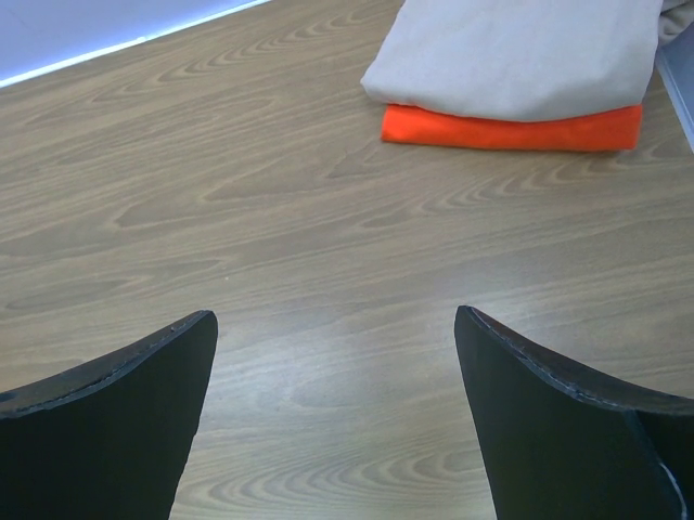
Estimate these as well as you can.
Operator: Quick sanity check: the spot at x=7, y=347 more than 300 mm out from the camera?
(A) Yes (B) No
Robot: A
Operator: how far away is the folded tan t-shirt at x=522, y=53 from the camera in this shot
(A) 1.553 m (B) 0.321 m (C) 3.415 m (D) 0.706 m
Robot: B
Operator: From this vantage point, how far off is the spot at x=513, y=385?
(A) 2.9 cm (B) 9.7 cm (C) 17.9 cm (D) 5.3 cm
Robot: B
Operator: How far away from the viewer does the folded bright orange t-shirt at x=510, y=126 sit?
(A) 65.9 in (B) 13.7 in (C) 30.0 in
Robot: B
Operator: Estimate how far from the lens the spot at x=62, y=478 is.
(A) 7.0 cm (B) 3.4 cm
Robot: A
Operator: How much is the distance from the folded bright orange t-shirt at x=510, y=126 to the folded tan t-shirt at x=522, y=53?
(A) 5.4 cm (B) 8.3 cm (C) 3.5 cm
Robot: A
